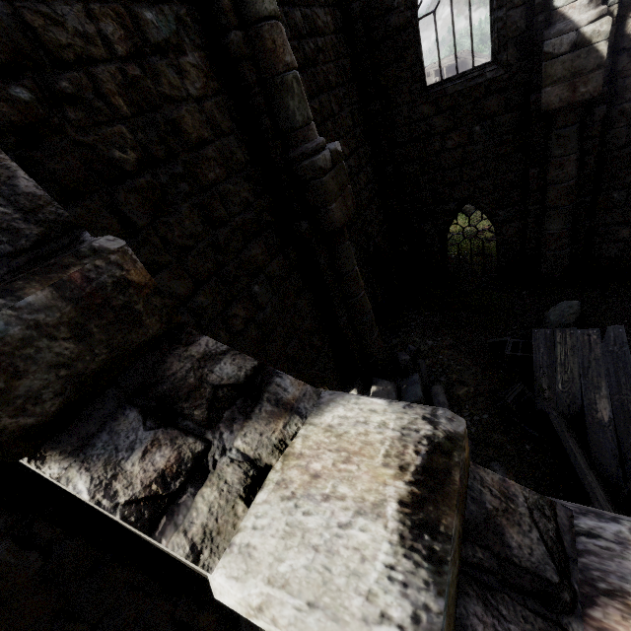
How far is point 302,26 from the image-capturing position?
19.8ft

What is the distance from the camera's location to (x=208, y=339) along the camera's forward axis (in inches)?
59.4

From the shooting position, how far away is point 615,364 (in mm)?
5629

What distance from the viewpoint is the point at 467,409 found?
22.2ft

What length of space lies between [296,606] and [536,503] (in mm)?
1025

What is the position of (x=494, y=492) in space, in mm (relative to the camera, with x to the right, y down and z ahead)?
(713, 705, 1257)

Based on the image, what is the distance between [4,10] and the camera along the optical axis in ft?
8.12

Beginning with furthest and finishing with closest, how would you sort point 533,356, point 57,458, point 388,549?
point 533,356 > point 57,458 > point 388,549

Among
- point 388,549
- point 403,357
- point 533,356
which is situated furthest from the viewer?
point 403,357

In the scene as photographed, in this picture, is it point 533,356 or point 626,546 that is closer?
point 626,546

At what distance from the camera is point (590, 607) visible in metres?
1.05

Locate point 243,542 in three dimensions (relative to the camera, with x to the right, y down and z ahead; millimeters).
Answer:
(-230, 722, 1002)

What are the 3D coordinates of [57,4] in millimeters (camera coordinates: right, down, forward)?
(-2262, -2729, 2768)

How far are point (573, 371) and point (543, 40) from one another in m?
6.65

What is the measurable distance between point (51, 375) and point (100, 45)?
144 inches

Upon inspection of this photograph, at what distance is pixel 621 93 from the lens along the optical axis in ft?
21.9

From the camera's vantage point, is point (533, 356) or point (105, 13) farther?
point (533, 356)

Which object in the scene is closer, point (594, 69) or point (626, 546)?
point (626, 546)

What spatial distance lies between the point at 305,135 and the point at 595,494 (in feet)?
22.3

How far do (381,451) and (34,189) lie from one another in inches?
65.7

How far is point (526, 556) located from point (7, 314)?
1917 millimetres

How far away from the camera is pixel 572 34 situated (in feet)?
19.5

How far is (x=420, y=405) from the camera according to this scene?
123 centimetres
